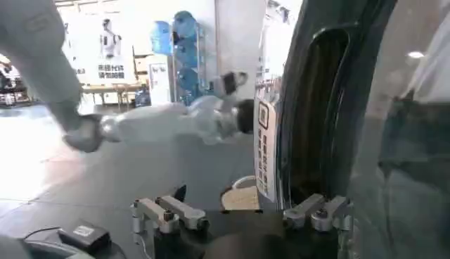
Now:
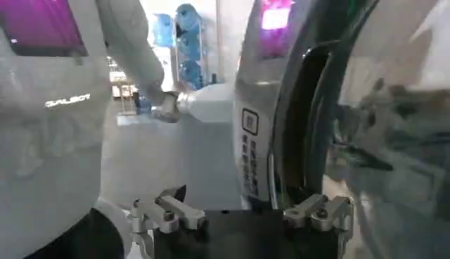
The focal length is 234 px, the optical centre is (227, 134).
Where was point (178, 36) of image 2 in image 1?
[175, 44]
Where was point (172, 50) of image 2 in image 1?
[169, 57]
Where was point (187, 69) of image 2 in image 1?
[183, 77]
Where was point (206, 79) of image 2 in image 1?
[204, 87]
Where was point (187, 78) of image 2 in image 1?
[184, 86]
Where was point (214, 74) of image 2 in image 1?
[211, 82]
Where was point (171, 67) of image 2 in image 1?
[168, 74]
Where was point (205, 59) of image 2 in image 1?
[203, 66]
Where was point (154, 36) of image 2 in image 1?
[152, 44]
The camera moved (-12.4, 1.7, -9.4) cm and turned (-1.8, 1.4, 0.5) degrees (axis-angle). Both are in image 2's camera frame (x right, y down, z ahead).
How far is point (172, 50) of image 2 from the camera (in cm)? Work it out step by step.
In image 1: (169, 57)
Lens distortion: small
Without the rotation = (169, 57) rotated by (1.8, -1.4, -0.5) degrees = (162, 49)
Parallax in x = 162 - 172 = -10 px
Pixels from centre = 162 - 227 = -65 px
Depth = (focal length × move right - pixels from centre × move ahead) / parallax = (234 × (-12.4) - (-65) × (-9.4)) / (-10) = (-2901.6 - 611) / (-10) = -3512.6 / (-10) = 351.3 cm
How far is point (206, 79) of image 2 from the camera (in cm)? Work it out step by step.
In image 1: (204, 87)
Lens distortion: small
Without the rotation = (204, 87) rotated by (1.8, -1.4, -0.5) degrees = (198, 79)
Parallax in x = 198 - 206 = -8 px, too small to triangulate
Estimated depth ≈ 358.5 cm
